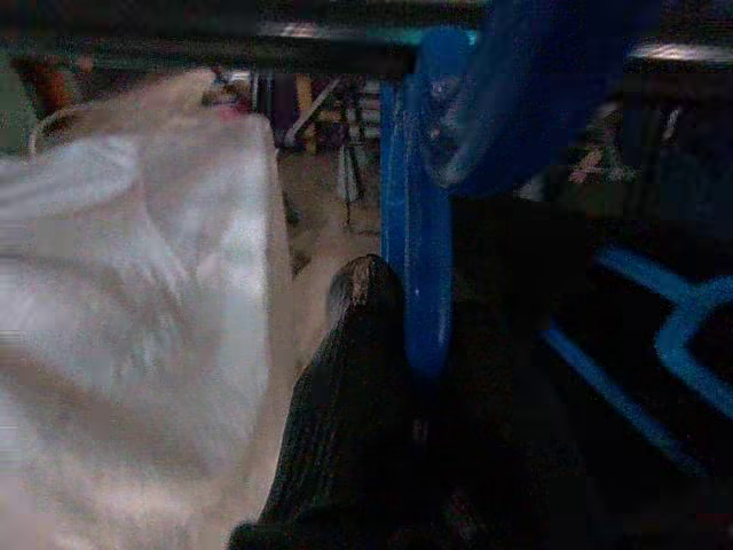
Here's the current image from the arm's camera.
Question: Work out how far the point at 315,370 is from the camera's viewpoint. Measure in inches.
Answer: 2.5 inches

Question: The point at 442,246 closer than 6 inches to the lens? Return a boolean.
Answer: true

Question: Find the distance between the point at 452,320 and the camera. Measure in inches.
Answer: 2.7 inches

